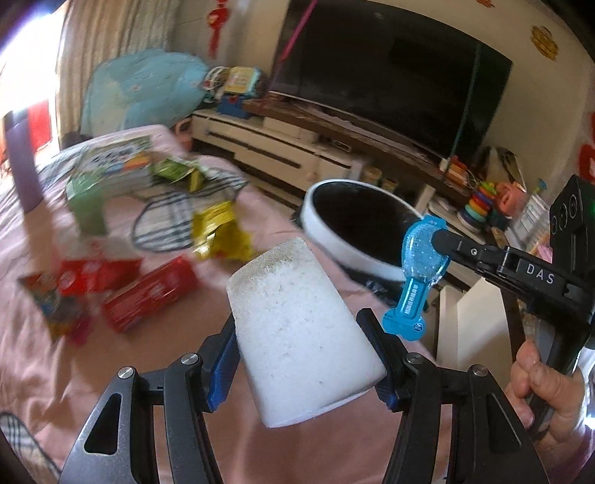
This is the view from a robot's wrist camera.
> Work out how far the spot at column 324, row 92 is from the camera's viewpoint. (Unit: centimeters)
approximately 104.4 cm
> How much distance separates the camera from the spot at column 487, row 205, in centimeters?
approximately 75.5 cm
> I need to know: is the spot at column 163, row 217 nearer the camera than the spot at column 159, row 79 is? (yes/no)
yes
